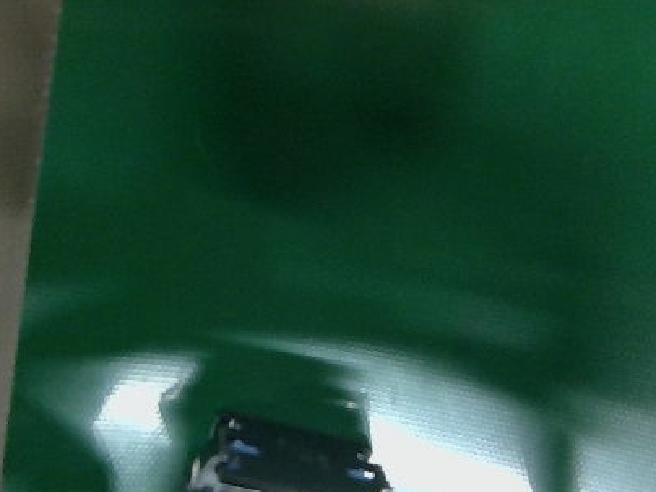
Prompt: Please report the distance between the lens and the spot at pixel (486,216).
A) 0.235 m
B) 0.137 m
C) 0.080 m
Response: B

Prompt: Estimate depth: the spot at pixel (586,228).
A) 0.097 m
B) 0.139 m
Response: B

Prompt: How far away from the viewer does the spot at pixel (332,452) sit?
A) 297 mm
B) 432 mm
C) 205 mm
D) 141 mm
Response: D

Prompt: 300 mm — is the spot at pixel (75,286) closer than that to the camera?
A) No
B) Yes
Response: B

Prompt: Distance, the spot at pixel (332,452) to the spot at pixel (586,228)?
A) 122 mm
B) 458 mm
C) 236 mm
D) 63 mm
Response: D

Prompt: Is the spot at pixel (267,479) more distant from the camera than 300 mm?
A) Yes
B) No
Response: B

